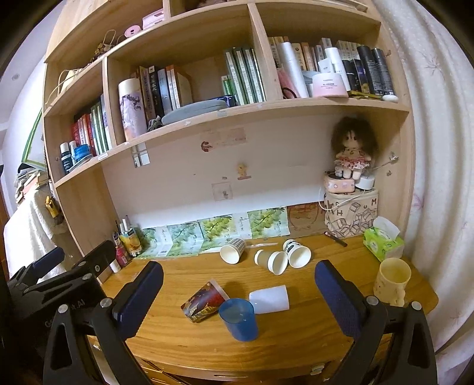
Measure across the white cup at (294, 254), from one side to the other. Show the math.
Actual size ~ 6.7 cm
Opposite edges: (289, 264), (301, 244)
Size in pixels = sqrt((301 - 289)**2 + (264 - 244)**2) = 23 px
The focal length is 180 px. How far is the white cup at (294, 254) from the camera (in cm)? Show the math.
Distance = focal length * actual size / size in pixels = 180 * 6.7 / 23 = 52.4 cm
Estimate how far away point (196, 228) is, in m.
0.76
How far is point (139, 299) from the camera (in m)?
0.08
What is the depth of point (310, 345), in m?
0.28
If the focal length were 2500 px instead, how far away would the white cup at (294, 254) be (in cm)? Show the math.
Distance = focal length * actual size / size in pixels = 2500 * 6.7 / 23 = 728.3 cm
